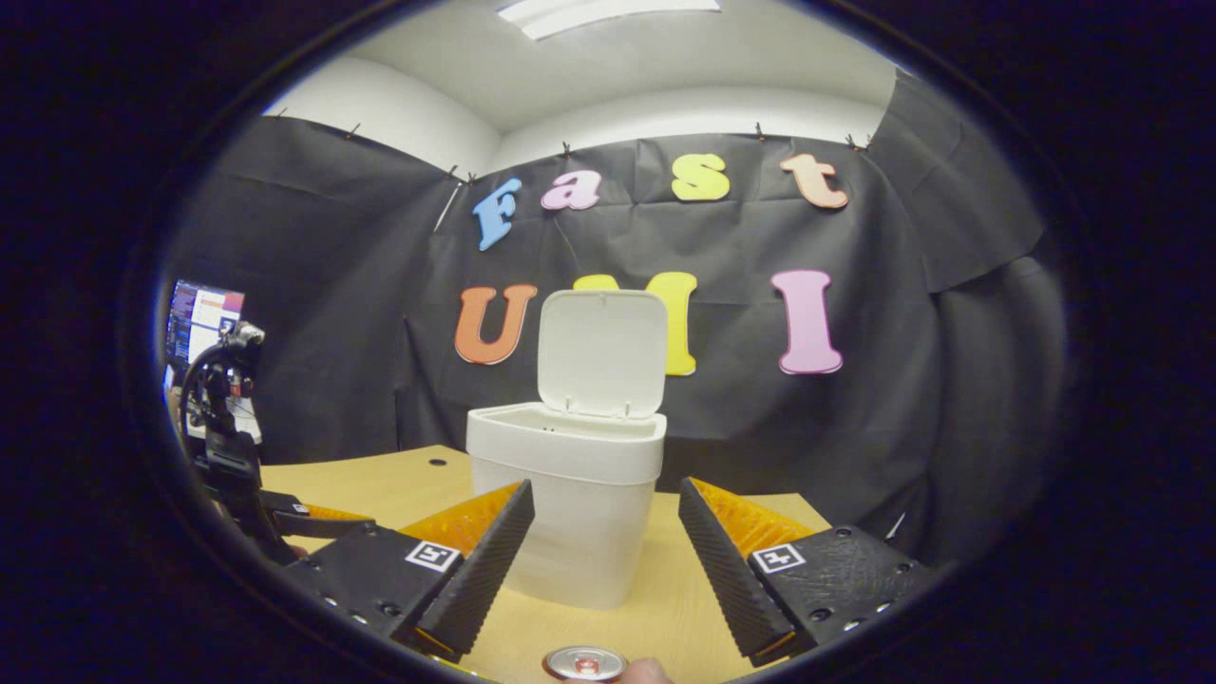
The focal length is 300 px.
Width of the lid at column 601, row 364 please.
A: 191 mm
B: 128 mm
C: 283 mm
D: 420 mm
Answer: A
Find the depth of the lid at column 601, row 364.
A: 435 mm
B: 718 mm
Answer: A
